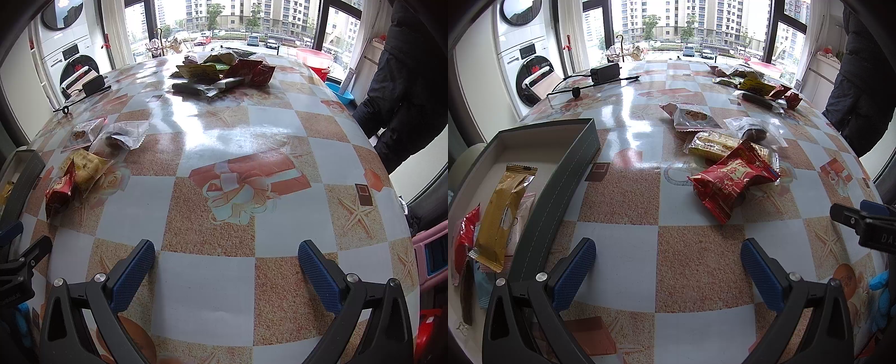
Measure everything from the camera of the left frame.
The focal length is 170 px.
Can you tell how far the surface at (210,335) is from the camera? Reply in plain English. -> Roughly 8.0 cm.
Which one's nearer, the surface at (171,170) or the surface at (167,94)? Reply in plain English. -> The surface at (171,170) sits closer.
Estimate how far from the lens the surface at (246,177) is. Reply in plain English. -> It's 14.5 cm away.
Is it more than 6.8 cm from the camera to the surface at (185,188)? -> yes
Please report the distance between the lens and the surface at (160,169). Reply in plain English. -> It's 15.1 cm away.
Say the depth of the surface at (208,124). Reply in plain English. -> 18.6 cm from the camera.
Straight-line distance, the surface at (185,188) to the surface at (167,94)? Reply in plain English. -> The distance is about 19.6 cm.
